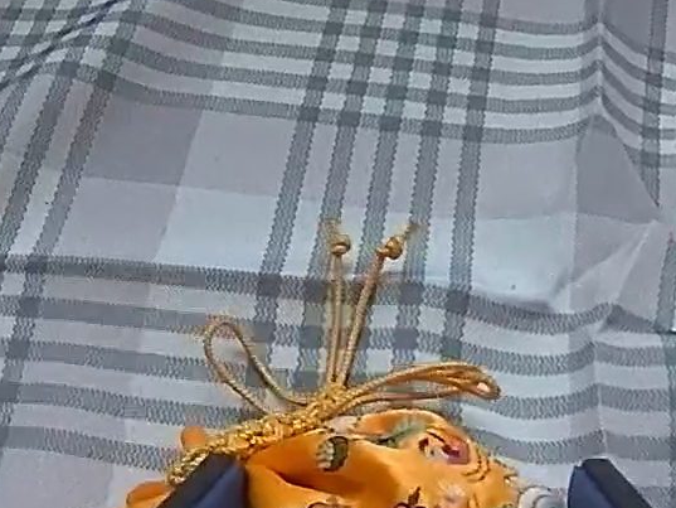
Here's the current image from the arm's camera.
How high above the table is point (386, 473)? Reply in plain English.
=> Its height is 0.050 m.
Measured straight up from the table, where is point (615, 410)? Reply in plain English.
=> It's 0.000 m up.
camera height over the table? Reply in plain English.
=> It's 0.189 m up.
